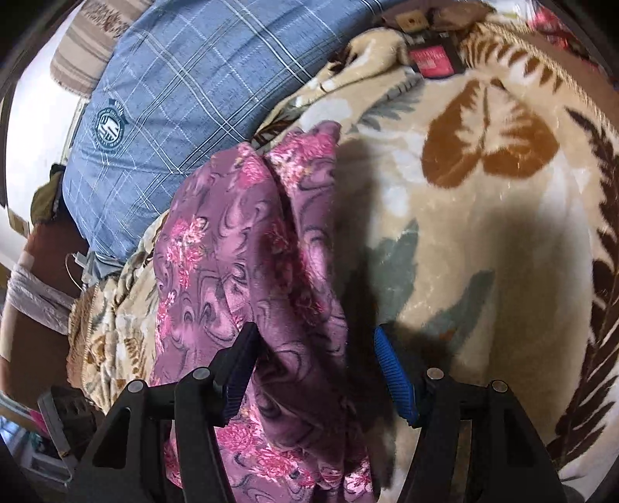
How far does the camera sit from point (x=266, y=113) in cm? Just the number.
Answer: 32.2
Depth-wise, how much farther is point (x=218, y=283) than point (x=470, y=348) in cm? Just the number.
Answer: 5.0
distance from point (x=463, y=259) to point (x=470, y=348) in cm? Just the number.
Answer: 4.2
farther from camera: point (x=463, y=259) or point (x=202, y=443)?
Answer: point (x=463, y=259)
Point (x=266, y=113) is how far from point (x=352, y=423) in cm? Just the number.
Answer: 40.3
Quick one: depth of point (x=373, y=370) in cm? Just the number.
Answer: 11.8
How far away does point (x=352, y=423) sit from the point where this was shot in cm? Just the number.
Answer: 9.9
